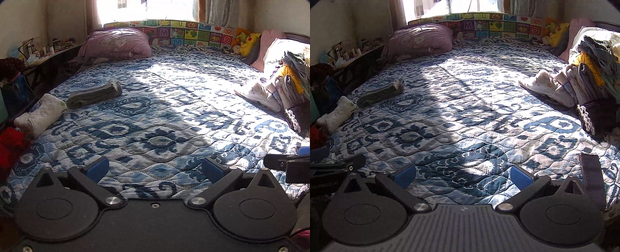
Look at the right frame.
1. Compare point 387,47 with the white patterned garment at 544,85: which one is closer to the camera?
the white patterned garment at 544,85
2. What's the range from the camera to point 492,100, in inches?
20.4 in
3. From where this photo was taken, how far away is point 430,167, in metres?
0.326 m
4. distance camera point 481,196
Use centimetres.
26.7 cm
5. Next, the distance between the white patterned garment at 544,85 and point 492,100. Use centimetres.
22.9 cm
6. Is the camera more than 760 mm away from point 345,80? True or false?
true
